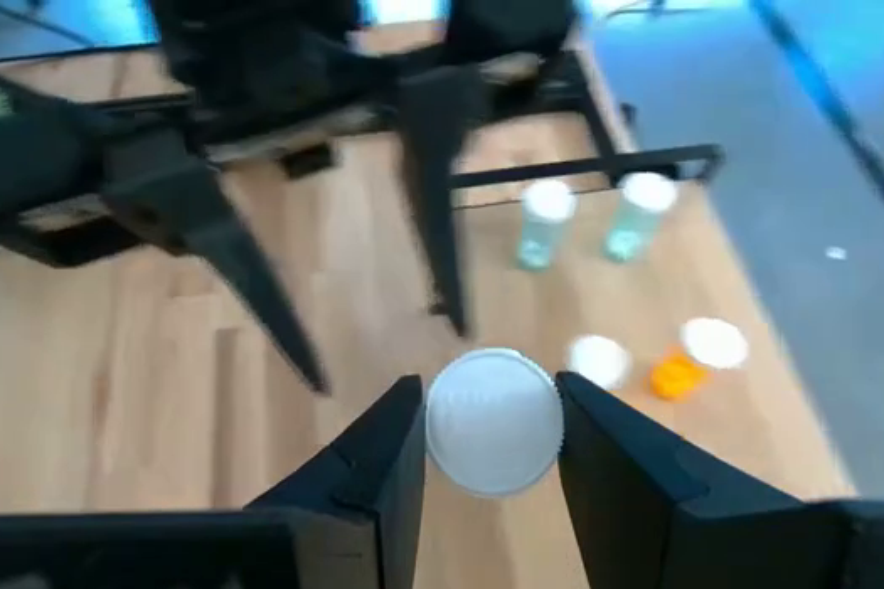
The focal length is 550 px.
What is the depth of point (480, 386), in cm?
9.8
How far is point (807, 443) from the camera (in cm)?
31.2
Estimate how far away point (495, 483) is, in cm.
9.5
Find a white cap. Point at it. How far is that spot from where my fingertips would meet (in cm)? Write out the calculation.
Where the fingertips would meet: at (493, 395), depth ≈ 10.9 cm
White cap: at (492, 394), depth ≈ 9.8 cm
Forward = object depth − fingertip depth = 9.8 − 10.9 = -1.1 cm
Right of the fingertips ≈ -0.1 cm
Down from the fingertips ≈ -0.2 cm
Distance = √(forward² + right² + down²) = √((-1.1)² + (-0.1)² + (-0.2)²) = 1.1 cm
